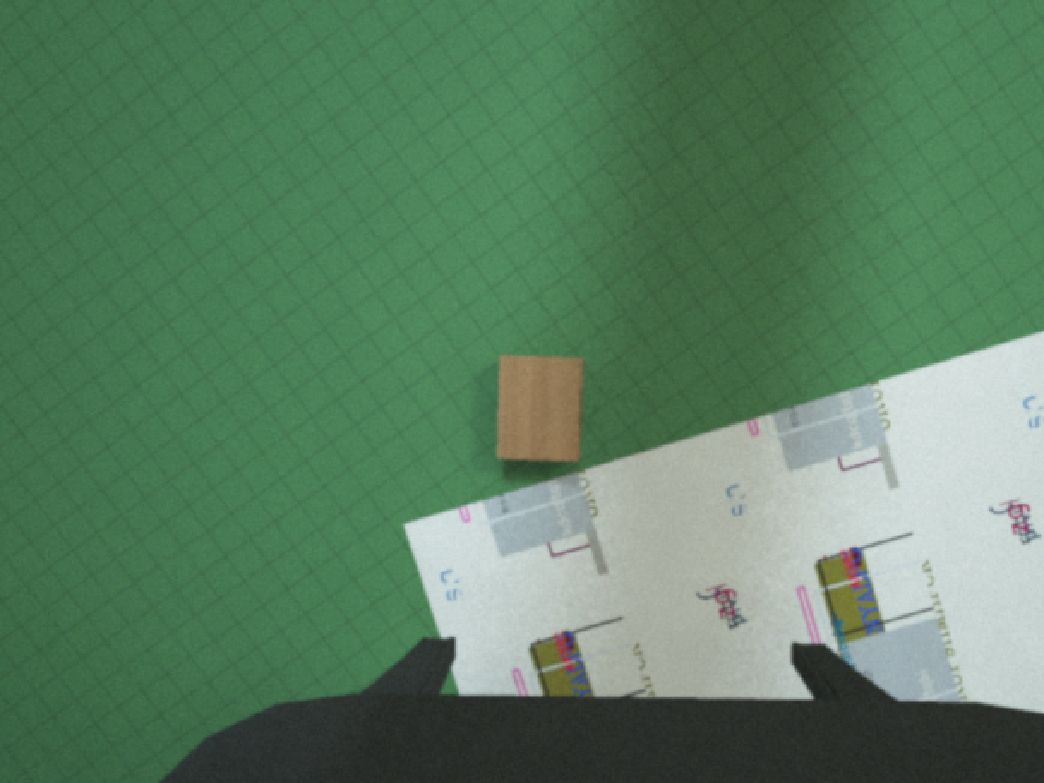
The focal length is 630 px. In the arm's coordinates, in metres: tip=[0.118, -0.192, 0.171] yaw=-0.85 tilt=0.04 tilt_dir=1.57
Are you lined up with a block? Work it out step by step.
Block: at (540, 408)
Spot straight below the gripper: (618, 515)
Offset right in the image ≈ -0.027 m
Offset up in the image ≈ 0.041 m
Image right, in the arm's axes = (cos(yaw), sin(yaw)) = (cos(-0.85), sin(-0.85)) = (0.660, -0.751)
Image up, in the arm's axes = (-sin(yaw), cos(yaw)) = (0.751, 0.660)
Move = offset right · image right + offset up · image up = -0.027 · (0.660, -0.751) + 0.041 · (0.751, 0.660) = (0.013, 0.047) m
Target = tip + move = (0.118, -0.192) + (0.013, 0.047) = (0.131, -0.145) m
Length of the move = √(0.013² + 0.047²) = 0.049 m
Lined up (within 0.02 m)? 0.049 ≥ 0.02, so no
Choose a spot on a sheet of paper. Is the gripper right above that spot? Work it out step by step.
Sheet of paper: at (916, 559)
Spot straight below the gripper: (618, 515)
Offset right in the image ≈ 0.111 m
Offset up in the image ≈ -0.014 m
Image right, in the arm's axes = (cos(yaw), sin(yaw)) = (cos(-0.85), sin(-0.85)) = (0.660, -0.751)
Image up, in the arm's axes = (-sin(yaw), cos(yaw)) = (0.751, 0.660)
Move = offset right · image right + offset up · image up = 0.111 · (0.660, -0.751) + (-0.014) · (0.751, 0.660) = (0.063, -0.093) m
Target = tip + move = (0.118, -0.192) + (0.063, -0.093) = (0.181, -0.285) m
Length of the move = √(0.063² + (-0.093)²) = 0.112 m
Lined up (within 0.02 m)? 0.112 ≥ 0.02, so no
